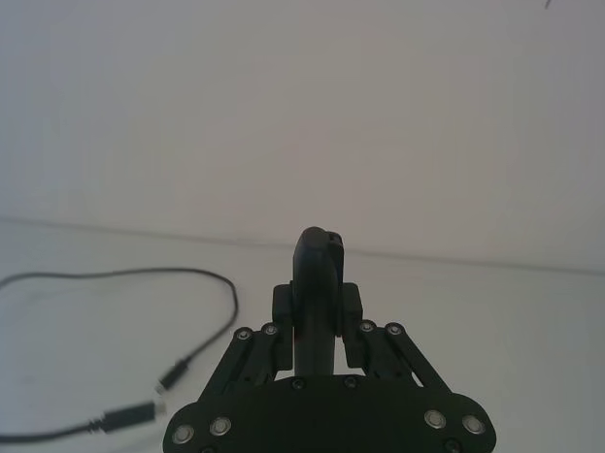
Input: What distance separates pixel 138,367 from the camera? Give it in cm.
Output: 38.6 cm
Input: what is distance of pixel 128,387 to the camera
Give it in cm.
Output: 36.4 cm
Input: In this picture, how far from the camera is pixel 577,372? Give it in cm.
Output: 38.7 cm
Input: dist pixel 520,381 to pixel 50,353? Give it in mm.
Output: 486 mm
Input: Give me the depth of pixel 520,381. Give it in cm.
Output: 37.8 cm
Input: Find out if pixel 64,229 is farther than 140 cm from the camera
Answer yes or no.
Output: no
